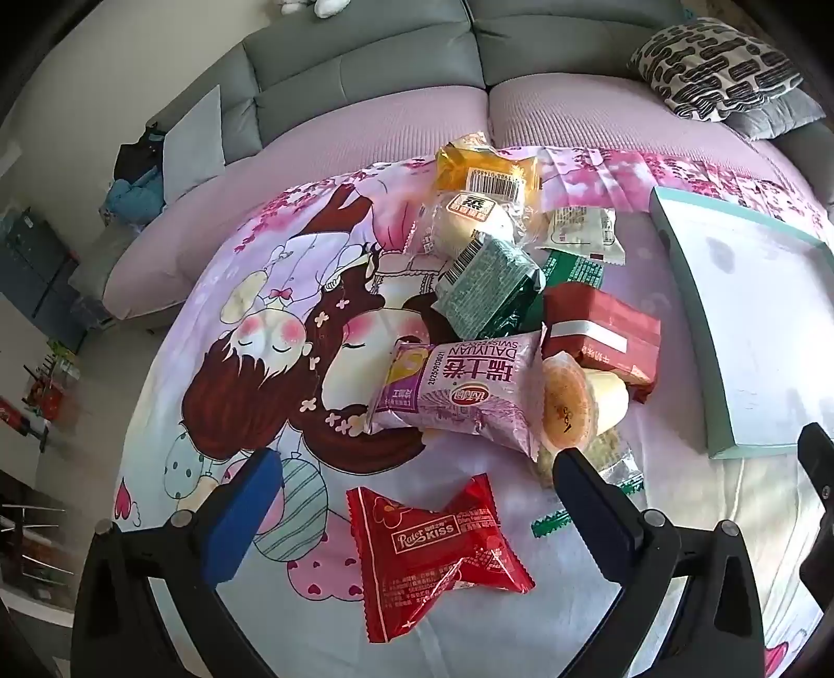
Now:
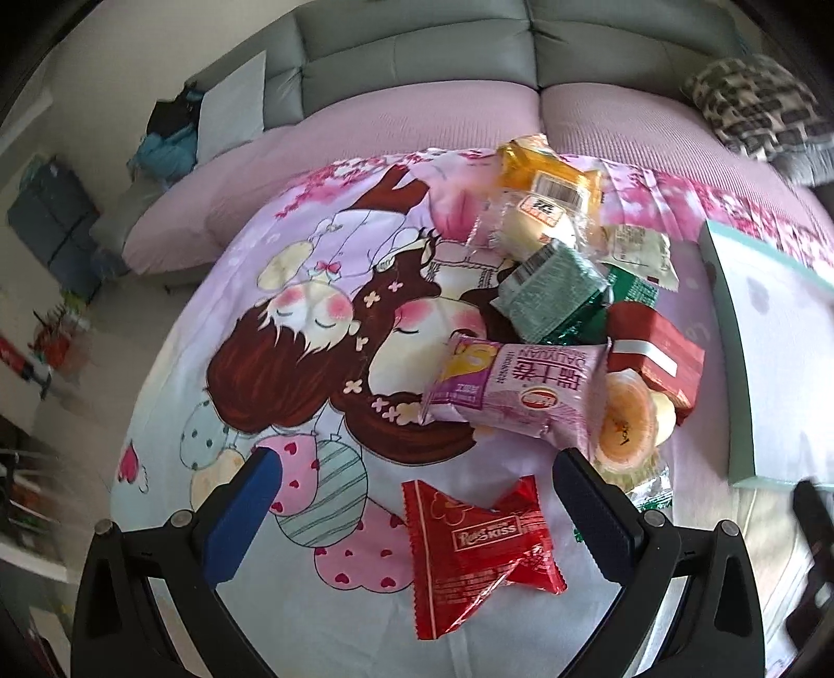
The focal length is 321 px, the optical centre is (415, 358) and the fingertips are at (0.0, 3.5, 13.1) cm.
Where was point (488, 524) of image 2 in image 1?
[425, 525]
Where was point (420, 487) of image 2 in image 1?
[363, 493]
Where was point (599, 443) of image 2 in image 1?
[545, 433]
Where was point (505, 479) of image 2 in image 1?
[457, 479]
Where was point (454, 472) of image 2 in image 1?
[405, 477]
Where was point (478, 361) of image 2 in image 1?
[413, 365]
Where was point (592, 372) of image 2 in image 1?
[527, 360]
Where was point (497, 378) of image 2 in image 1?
[428, 379]
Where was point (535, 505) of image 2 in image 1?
[487, 503]
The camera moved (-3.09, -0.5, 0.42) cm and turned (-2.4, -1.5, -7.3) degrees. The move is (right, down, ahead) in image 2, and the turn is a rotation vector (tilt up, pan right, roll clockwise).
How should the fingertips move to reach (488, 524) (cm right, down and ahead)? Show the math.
In image 1: (425, 525)
Lens distortion: too large to triangulate
Depth ≈ 11.7 cm
Right of the camera ≈ 3.0 cm
Down from the camera ≈ 6.8 cm
Offset = (right, down, depth) - fingertips = (3.0, 6.8, 11.7) - (0.0, 3.5, 13.1) = (3.0, 3.3, -1.4) cm
If I closed now, would that point be between the fingertips? no
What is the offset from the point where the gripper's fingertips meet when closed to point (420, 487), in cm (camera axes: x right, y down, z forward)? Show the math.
In image 1: (363, 493)
Lens distortion: too large to triangulate
Depth ≈ 13.9 cm
Right of the camera ≈ 0.2 cm
Down from the camera ≈ 5.9 cm
Offset = (right, down, depth) - fingertips = (0.2, 5.9, 13.9) - (0.0, 3.5, 13.1) = (0.2, 2.4, 0.8) cm
If I closed now, would that point be between the fingertips? no
